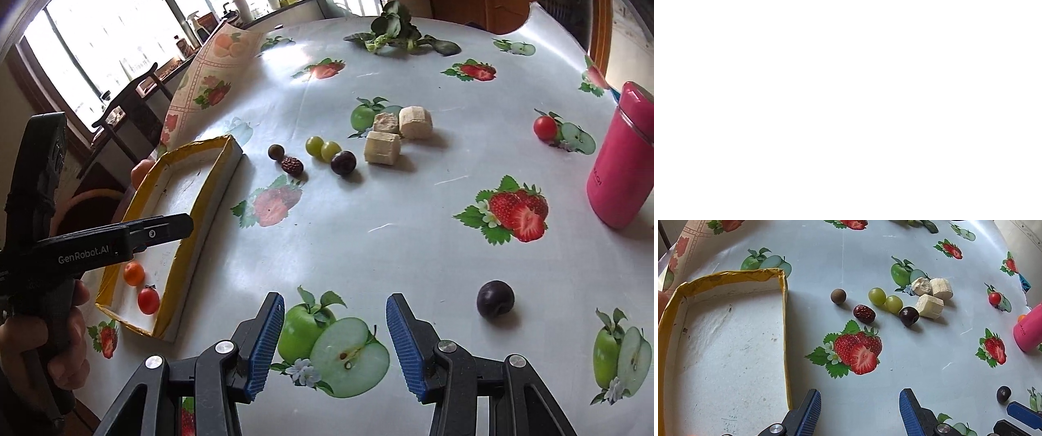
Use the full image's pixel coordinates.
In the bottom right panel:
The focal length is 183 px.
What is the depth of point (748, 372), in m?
0.183
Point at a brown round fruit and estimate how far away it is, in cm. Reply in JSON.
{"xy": [838, 296], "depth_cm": 23.6}
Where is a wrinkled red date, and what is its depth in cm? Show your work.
Position in the image: (864, 313)
Edges: (854, 307), (873, 321)
Size in the image = √((873 − 854)² + (321 − 307)²) = 24 px
Physical size ≈ 3.1 cm
Distance = focal length × physical size ÷ size in the image = 183 × 3.1 ÷ 24 = 23.6 cm
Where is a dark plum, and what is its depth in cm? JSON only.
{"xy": [909, 316], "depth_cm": 24.4}
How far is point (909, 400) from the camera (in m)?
0.103
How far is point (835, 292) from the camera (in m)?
0.236
